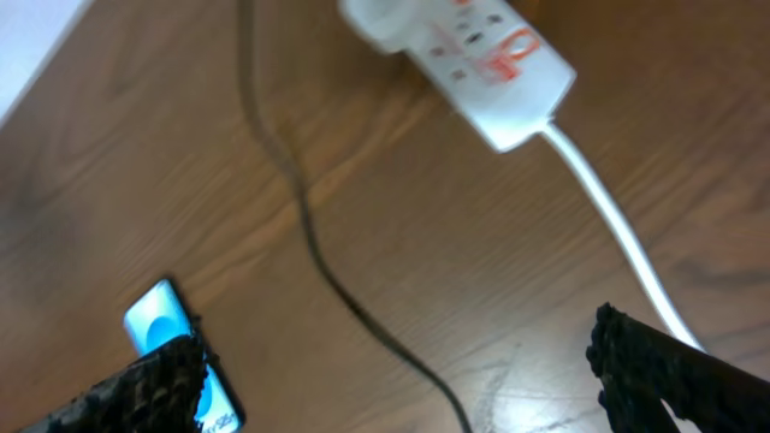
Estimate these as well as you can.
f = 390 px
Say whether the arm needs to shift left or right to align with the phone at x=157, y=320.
left

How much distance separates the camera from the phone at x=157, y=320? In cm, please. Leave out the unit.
37.3

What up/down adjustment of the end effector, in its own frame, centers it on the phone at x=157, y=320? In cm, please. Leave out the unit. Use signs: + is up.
-17.6

